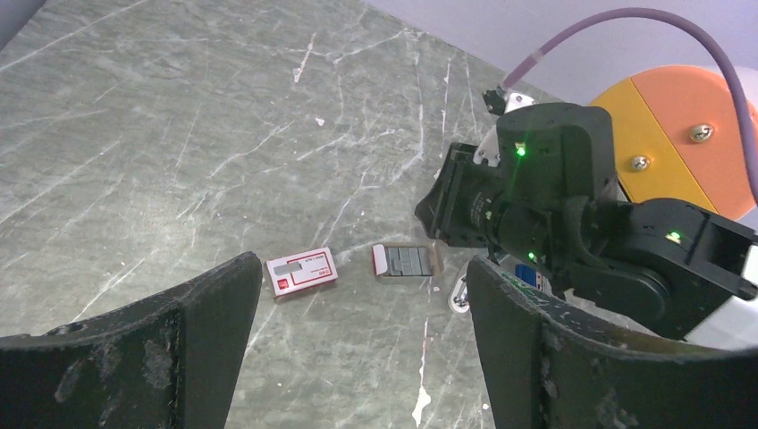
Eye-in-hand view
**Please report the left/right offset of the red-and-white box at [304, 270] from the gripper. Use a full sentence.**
The lateral offset of the red-and-white box at [304, 270] from the gripper fingertips is 2.8 in left.

